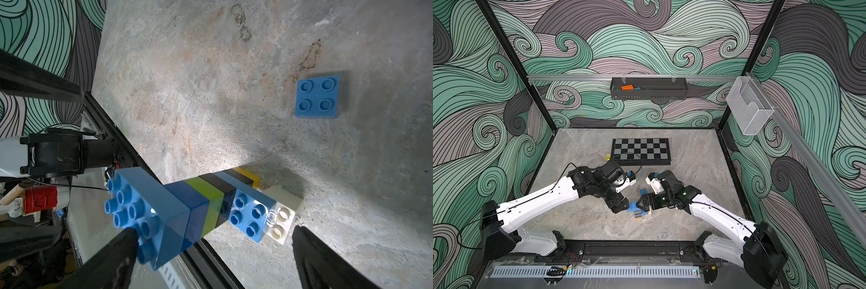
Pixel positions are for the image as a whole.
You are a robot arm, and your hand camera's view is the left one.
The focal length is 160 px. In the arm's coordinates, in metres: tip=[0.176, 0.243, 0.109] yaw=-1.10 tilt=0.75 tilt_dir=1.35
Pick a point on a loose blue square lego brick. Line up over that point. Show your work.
Loose blue square lego brick: pixel (317, 96)
Going straight down, the gripper lands at: (247, 207)
Error right in the image ≈ 0.046 m
Error up in the image ≈ 0.088 m
Image right, in the arm's axes = (cos(yaw), sin(yaw)) = (cos(-1.10), sin(-1.10)) = (0.454, -0.891)
Image up, in the arm's axes = (-sin(yaw), cos(yaw)) = (0.891, 0.454)
Move = error right × image right + error up × image up = 0.046 × (0.454, -0.891) + 0.088 × (0.891, 0.454) = (0.099, -0.001) m
New position = tip + move = (0.176, 0.243) + (0.099, -0.001) = (0.275, 0.242) m
Distance to move = √(0.099² + (-0.001)²) = 0.099 m
Lined up before the move (within 0.02 m)? 0.099 ≥ 0.02, so no
